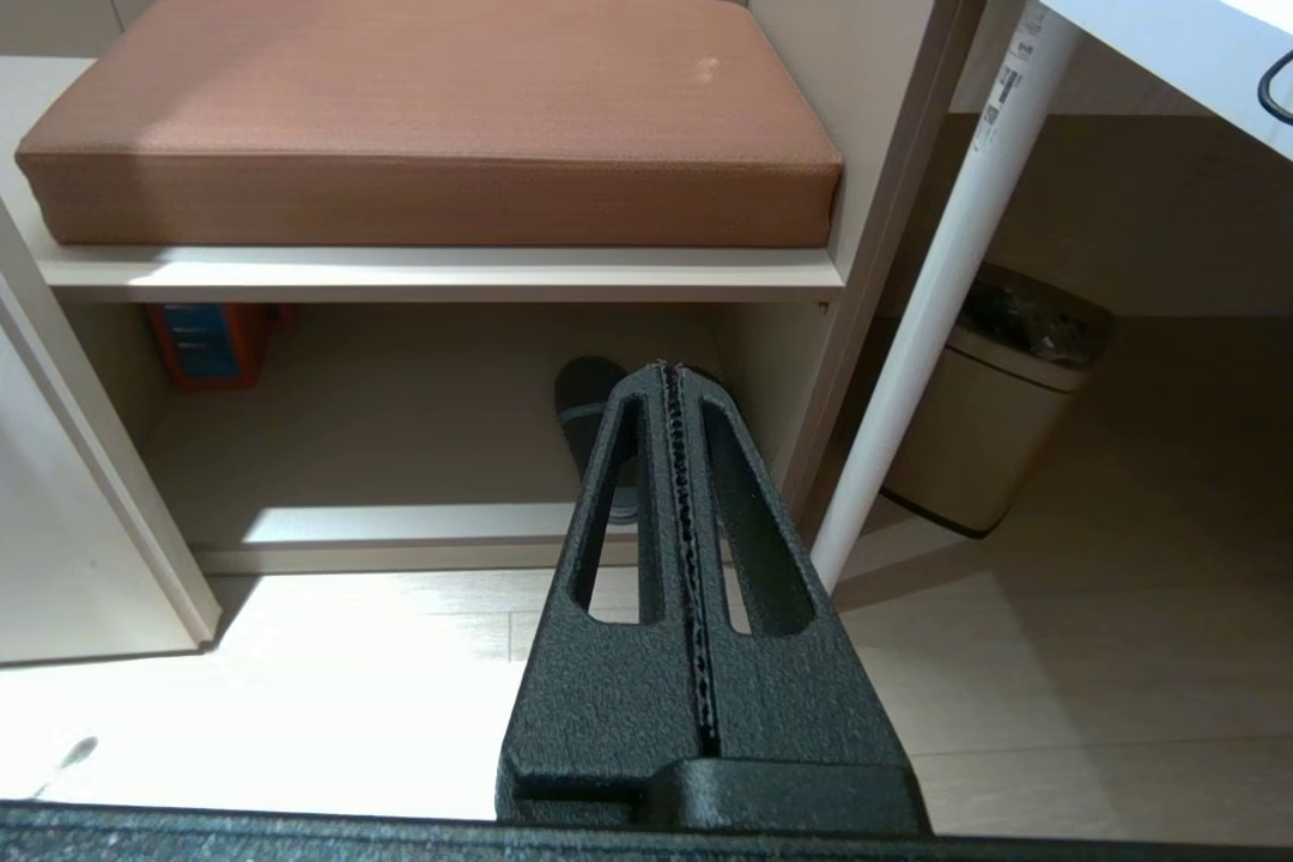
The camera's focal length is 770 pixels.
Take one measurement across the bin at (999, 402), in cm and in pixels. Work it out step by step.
Actual span ≈ 32.8 cm
Endpoints: (944, 526), (1052, 286)
Span in pixels = √((1052 − 944)² + (526 − 286)²) = 263 px
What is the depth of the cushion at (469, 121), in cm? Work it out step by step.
Actual span ≈ 66.7 cm
Endpoints: (40, 120), (819, 123)
Span in pixels = √((819 − 40)² + (123 − 120)²) = 779 px
Distance = focal length × actual span / span in pixels = 770 × 66.7 / 779 = 65.9 cm
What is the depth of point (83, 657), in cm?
84.6
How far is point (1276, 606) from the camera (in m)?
0.958
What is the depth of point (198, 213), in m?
0.652
